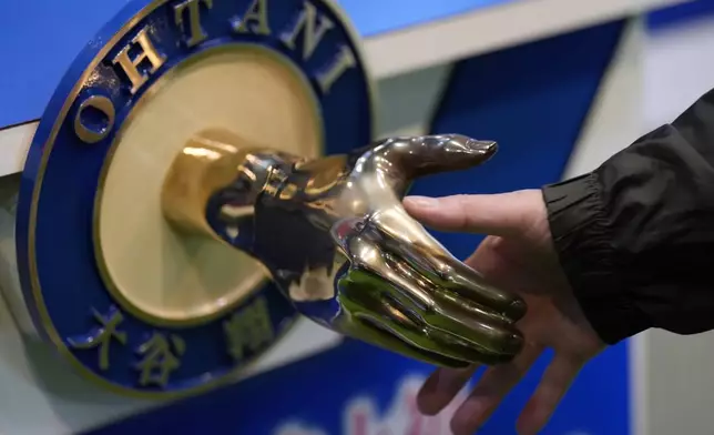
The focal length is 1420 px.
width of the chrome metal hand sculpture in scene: 11.3 centimetres
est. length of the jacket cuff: 10.4 centimetres
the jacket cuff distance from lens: 87.9 centimetres
